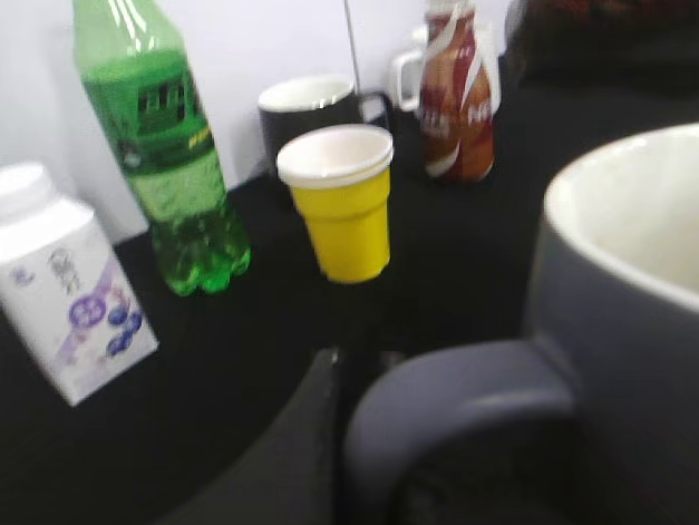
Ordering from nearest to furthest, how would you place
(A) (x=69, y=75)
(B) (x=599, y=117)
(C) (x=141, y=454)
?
(C) (x=141, y=454), (A) (x=69, y=75), (B) (x=599, y=117)

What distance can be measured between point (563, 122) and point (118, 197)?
40.1 cm

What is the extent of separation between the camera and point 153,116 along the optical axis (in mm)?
299

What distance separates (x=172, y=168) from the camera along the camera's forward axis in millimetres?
317

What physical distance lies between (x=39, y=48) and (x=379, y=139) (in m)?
0.24

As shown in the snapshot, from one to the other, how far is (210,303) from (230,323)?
2.9 centimetres

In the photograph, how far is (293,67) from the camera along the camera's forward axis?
0.52 metres

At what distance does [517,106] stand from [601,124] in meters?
0.10

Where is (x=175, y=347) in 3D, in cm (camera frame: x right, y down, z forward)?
(-10.1, 4.9, 32.2)

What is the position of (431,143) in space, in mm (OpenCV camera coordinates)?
(67, -97, 444)

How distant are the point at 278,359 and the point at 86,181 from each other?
231mm

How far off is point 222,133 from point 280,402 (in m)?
0.30

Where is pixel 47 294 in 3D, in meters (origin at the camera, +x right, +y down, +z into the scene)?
(-0.147, 0.016, 0.269)

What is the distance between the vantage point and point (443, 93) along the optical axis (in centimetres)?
41.9

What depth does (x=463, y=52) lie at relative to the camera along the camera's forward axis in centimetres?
40.6

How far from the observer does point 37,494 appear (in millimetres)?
250

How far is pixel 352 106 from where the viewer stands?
1.415ft

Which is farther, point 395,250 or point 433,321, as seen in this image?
point 395,250

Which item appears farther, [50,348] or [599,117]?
[599,117]

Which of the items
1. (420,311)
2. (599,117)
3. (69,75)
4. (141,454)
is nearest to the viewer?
(141,454)

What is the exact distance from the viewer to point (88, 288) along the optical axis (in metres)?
0.28

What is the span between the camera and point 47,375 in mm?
308

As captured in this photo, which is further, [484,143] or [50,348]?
[484,143]
